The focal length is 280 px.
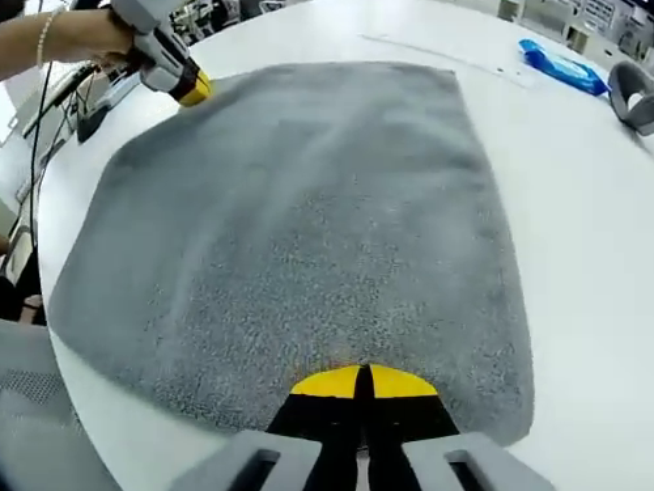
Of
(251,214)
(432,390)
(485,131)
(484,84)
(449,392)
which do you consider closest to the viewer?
(432,390)

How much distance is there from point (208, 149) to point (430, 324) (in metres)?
0.20

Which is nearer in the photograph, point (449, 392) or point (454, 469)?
point (454, 469)

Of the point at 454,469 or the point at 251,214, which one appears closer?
the point at 454,469

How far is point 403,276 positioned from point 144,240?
6.60 inches

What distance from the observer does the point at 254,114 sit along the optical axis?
22.3 cm

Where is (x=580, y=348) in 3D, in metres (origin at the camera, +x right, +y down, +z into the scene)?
(0.144, 0.062, 0.101)

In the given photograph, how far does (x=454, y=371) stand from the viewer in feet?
0.35

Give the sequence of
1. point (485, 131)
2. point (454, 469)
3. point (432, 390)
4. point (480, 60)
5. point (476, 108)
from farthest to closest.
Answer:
point (480, 60)
point (476, 108)
point (485, 131)
point (432, 390)
point (454, 469)

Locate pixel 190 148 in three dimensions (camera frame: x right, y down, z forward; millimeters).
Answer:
(-118, -81, 206)

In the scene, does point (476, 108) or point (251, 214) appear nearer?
point (251, 214)

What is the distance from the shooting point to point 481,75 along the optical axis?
0.866 feet

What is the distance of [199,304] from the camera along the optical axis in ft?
0.44

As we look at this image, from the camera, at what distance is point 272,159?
186 millimetres

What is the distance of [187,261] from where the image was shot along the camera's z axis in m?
0.15

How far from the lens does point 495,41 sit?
0.36 metres

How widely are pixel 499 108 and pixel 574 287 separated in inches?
7.86

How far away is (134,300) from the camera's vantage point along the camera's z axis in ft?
0.45

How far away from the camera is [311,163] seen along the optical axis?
0.18 metres

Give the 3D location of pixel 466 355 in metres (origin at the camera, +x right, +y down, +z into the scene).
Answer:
(0.063, 0.052, 0.109)

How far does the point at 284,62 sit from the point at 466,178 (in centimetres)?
29.8

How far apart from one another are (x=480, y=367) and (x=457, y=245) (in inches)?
2.61

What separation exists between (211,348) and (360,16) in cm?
65.6
